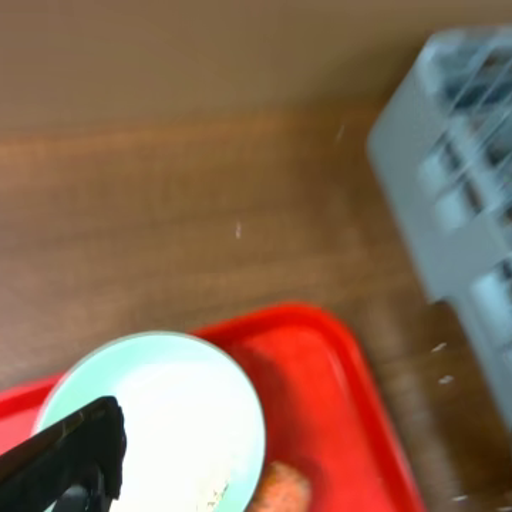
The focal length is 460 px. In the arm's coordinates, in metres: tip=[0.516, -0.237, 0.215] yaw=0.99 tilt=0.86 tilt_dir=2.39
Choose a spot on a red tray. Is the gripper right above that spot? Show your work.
Red tray: pixel (295, 349)
Spot straight below the gripper: (256, 436)
Gap right in the picture ≈ 0.027 m
Gap up in the picture ≈ 0.059 m
Picture right, in the arm's axes = (cos(yaw), sin(yaw)) = (cos(0.99), sin(0.99)) = (0.549, 0.836)
Picture up, in the arm's axes = (-sin(yaw), cos(yaw)) = (-0.836, 0.549)
Move = gap right × picture right + gap up × picture up = 0.027 × (0.549, 0.836) + 0.059 × (-0.836, 0.549) = (-0.035, 0.055) m
New position = tip + move = (0.516, -0.237) + (-0.035, 0.055) = (0.481, -0.182) m
Distance to move = √((-0.035)² + 0.055²) = 0.065 m
Lined up (within 0.02 m)? 0.065 ≥ 0.02, so no
